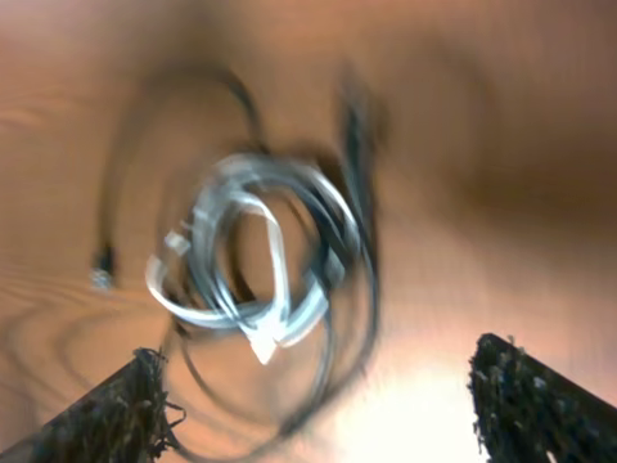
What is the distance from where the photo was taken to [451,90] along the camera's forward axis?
0.742ft

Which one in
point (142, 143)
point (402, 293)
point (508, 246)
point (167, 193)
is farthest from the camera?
point (142, 143)

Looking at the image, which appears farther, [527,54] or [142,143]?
[142,143]

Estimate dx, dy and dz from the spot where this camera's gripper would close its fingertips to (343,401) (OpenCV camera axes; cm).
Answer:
(2.0, 5.9, 13.4)

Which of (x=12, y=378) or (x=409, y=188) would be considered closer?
(x=409, y=188)

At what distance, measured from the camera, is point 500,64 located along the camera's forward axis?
0.216 metres

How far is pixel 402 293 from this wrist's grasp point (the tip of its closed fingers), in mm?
137

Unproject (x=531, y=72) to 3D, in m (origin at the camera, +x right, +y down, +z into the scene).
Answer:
(0.112, -0.080, 0.208)

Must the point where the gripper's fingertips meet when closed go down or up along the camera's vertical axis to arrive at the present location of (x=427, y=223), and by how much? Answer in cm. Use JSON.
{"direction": "up", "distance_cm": 3.9}

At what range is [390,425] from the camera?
0.216 meters

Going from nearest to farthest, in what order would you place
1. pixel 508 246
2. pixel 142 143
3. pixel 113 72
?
pixel 508 246
pixel 142 143
pixel 113 72

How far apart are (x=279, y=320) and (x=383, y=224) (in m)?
0.086

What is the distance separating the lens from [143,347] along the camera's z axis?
0.305m

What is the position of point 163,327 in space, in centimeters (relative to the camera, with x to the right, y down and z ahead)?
(-10.4, 6.9, 29.9)

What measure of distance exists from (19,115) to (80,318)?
0.247 meters

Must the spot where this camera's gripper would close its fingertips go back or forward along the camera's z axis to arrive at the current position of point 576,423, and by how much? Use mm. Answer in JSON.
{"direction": "back", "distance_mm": 31}

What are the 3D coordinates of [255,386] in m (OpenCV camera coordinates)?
(-0.033, 0.095, 0.256)

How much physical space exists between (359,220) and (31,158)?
1.177 feet

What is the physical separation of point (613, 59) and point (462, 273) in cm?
12.2

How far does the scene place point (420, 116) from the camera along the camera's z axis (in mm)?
232

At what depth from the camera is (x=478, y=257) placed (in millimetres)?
207

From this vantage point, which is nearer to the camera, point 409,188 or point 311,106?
point 409,188

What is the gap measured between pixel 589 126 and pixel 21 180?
477mm

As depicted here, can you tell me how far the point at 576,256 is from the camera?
18.8 cm

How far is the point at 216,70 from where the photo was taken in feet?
1.022

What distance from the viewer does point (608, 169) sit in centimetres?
18.7

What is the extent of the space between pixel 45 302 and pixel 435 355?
33.7cm
